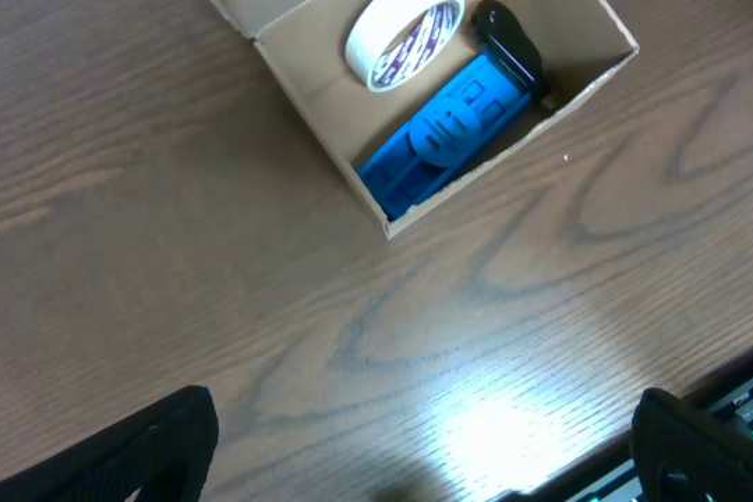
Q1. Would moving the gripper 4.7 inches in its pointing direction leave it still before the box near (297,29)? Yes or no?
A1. Yes.

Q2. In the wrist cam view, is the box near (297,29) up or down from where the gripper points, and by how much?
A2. 2.9 inches up.

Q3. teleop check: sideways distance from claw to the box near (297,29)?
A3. 3.0 inches to the left.

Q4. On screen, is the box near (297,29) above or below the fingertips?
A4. Above.

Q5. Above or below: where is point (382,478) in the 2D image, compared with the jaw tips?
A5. Below.

